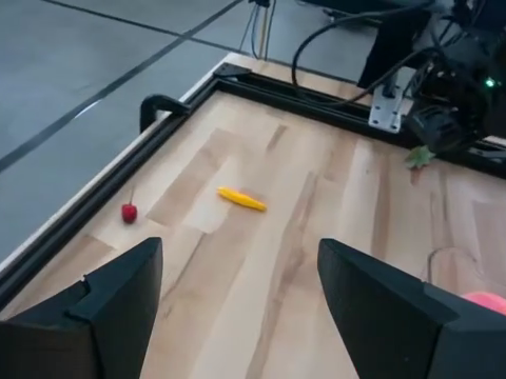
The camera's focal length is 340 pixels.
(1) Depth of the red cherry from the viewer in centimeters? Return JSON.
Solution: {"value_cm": 40.4}
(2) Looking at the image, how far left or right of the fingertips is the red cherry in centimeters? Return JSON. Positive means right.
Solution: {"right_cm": -10.8}
